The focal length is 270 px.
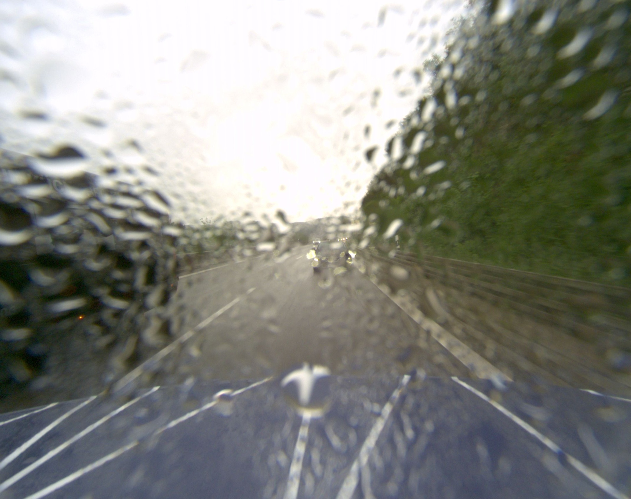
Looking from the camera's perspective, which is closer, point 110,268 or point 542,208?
point 110,268

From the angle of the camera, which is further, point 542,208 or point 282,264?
point 282,264

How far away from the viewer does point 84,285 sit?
343 cm

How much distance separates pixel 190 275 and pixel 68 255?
34.3 ft

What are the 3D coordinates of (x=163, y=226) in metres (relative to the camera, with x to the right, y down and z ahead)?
(-3.09, -0.47, 5.50)

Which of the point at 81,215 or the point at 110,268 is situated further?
the point at 110,268

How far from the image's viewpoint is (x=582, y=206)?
5145mm

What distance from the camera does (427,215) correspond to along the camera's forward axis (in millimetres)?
14487

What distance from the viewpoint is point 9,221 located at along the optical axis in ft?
9.07

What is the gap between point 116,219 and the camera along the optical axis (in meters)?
4.25

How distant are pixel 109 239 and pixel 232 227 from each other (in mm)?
37150

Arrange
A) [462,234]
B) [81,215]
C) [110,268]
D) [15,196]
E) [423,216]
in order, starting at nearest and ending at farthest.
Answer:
1. [15,196]
2. [81,215]
3. [110,268]
4. [462,234]
5. [423,216]

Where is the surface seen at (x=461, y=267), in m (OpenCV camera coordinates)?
(3.77, 0.46, 6.88)

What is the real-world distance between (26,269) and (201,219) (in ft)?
157

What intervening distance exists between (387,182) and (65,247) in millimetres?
52780

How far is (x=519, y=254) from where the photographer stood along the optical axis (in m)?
6.55

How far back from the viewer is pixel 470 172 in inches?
498

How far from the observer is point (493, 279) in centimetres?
492

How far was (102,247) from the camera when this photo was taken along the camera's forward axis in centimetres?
392

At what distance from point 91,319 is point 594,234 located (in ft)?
28.1

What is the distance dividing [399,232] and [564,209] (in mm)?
10910

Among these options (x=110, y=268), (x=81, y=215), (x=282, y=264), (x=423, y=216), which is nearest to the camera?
(x=81, y=215)

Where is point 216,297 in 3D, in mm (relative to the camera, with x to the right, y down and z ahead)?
(-2914, 1422, 7993)
